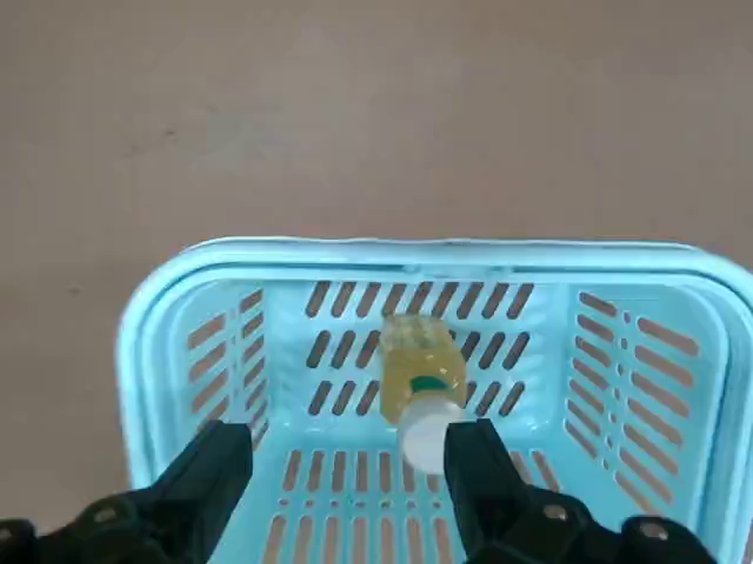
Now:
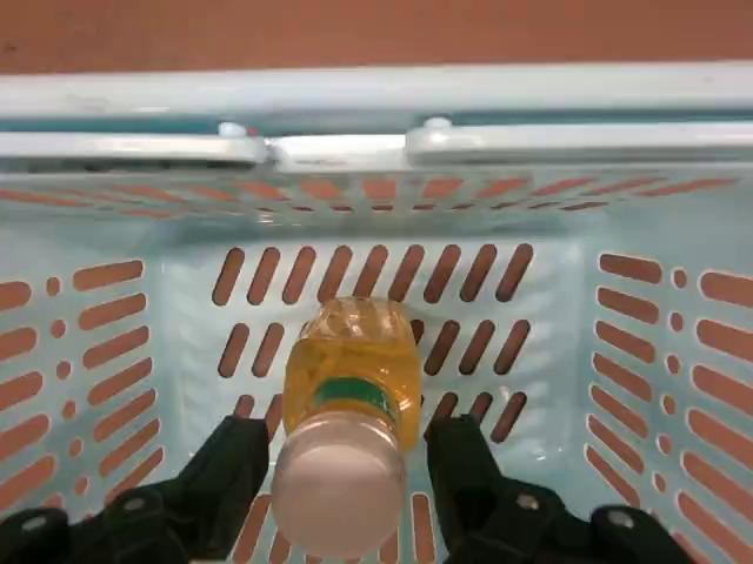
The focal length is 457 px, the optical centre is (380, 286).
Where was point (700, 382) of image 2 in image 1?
[635, 381]
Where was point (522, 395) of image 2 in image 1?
[522, 384]
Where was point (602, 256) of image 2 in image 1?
[581, 293]
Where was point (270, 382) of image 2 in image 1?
[344, 370]
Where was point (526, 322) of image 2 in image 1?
[527, 333]
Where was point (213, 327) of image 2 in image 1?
[305, 332]
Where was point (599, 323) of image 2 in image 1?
[577, 337]
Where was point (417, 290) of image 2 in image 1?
[451, 310]
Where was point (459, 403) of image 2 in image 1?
[477, 389]
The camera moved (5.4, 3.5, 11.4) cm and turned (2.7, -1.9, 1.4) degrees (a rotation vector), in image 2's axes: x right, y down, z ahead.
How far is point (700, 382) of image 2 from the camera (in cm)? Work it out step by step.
Same point in image 1: (635, 381)
Lens distortion: small
With the camera's turn undone = (635, 381) rotated by (-2.7, 1.9, -1.4) degrees = (661, 399)
Disparity in x = 661 - 700 = -39 px
Pixels from centre = 661 - 380 = 281 px
Depth = (focal length × move right - pixels from centre × move ahead) / disparity = (457 × 5.4 - 281 × 11.4) / (-39) = (2467.8 - 3203.4) / (-39) = -735.6 / (-39) = 18.9 cm
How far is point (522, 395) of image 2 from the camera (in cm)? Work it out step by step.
Same point in image 1: (522, 384)
Lens distortion: small
With the camera's turn undone = (522, 384) rotated by (-2.7, 1.9, -1.4) degrees = (543, 404)
Disparity in x = 543 - 522 = 21 px
Pixels from centre = 543 - 380 = 163 px
Depth = (focal length × move right - pixels from centre × move ahead) / disparity = (457 × 5.4 - 163 × 11.4) / 21 = (2467.8 - 1858.2) / 21 = 609.6 / 21 = 29.0 cm
